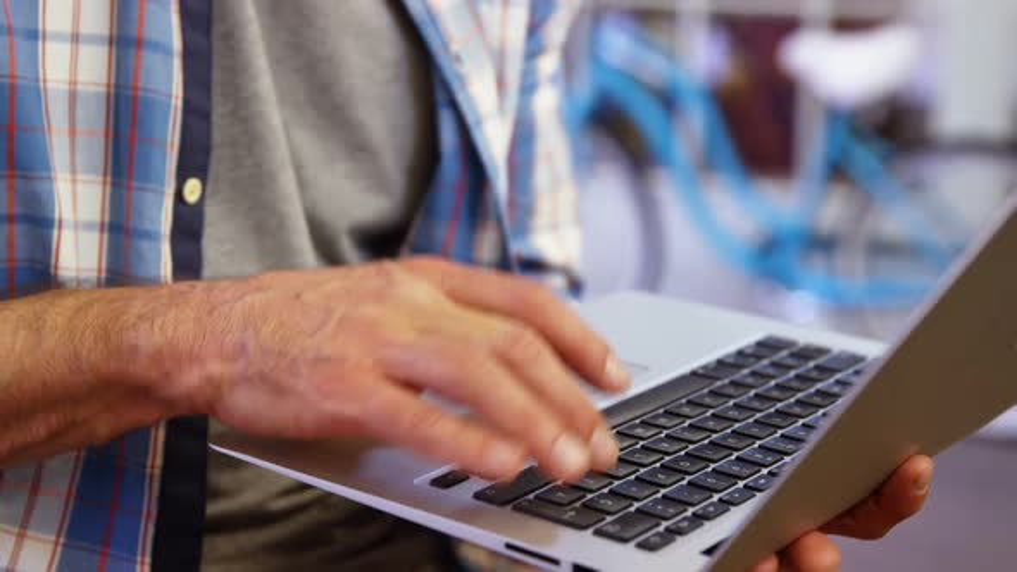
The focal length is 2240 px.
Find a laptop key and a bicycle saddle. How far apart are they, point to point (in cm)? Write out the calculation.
Laptop key: at (561, 514), depth ≈ 86.3 cm
Bicycle saddle: at (852, 62), depth ≈ 376.4 cm
Gap across the image ≈ 72.5 cm
Depth gap = 376.4 − 86.3 = 290.1 cm
Distance = √(gap across the image² + depth gap²) = √(72.5² + 290.1²) = 299.0 cm
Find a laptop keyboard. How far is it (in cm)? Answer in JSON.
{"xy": [693, 447], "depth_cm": 94.0}
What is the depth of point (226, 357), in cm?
85.0
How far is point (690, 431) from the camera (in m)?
0.957
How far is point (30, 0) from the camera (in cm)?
97.9
